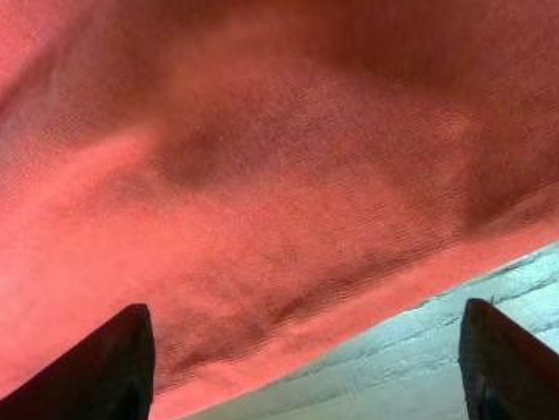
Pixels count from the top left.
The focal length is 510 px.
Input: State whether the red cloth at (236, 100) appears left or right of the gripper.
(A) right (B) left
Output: (B) left
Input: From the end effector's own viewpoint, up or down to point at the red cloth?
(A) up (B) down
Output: (A) up
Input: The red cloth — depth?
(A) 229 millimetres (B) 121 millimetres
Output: (B) 121 millimetres
